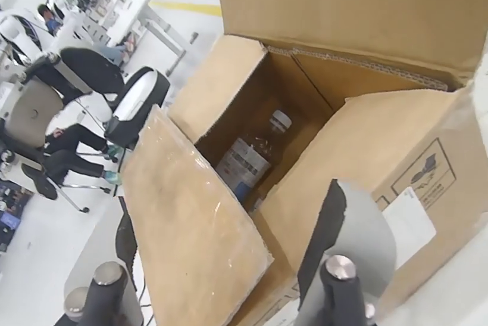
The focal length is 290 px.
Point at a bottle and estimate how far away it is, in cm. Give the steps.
Location: (252, 151)
Endpoints: (239, 137), (272, 166)
Size in pixels = sqrt((272 - 239)**2 + (166 - 137)**2) = 44 px
Physical size ~ 5.8 cm
Depth = focal length * physical size / size in pixels = 290 * 5.8 / 44 = 38.2 cm
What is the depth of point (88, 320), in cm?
7.3
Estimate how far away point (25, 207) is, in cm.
474.1
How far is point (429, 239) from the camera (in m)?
0.192
